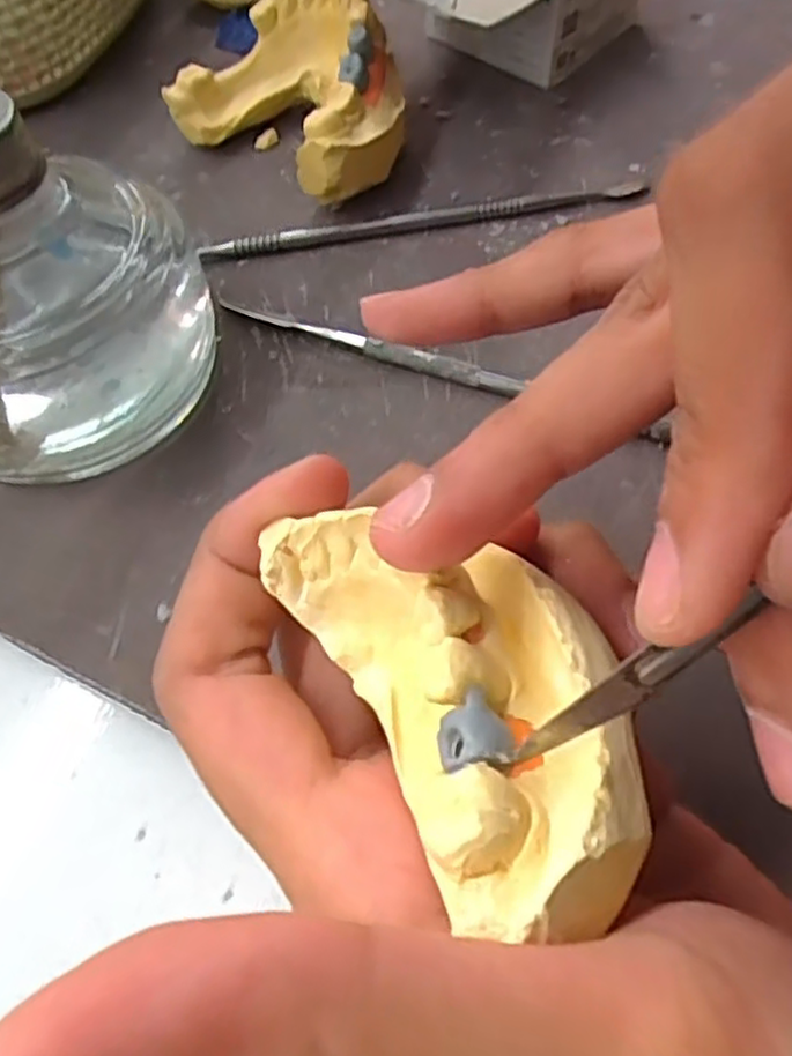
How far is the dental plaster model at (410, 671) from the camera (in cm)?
10.3
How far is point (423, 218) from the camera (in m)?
0.232
